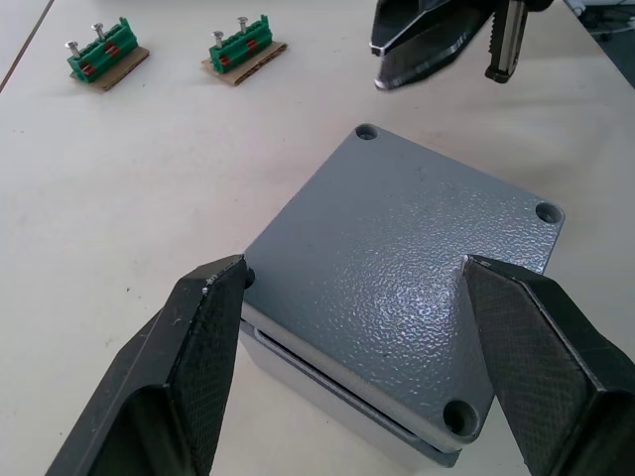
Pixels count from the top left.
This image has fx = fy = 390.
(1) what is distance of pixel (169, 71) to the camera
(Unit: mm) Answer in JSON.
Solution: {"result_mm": 243}
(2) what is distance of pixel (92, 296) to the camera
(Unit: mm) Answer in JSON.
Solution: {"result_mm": 162}
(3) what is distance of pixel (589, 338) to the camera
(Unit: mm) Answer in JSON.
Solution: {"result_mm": 63}
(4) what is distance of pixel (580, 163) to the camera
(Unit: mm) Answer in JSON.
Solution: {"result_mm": 205}
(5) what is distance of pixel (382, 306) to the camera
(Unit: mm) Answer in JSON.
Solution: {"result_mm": 100}
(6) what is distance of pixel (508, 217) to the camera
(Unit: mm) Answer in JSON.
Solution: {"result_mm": 117}
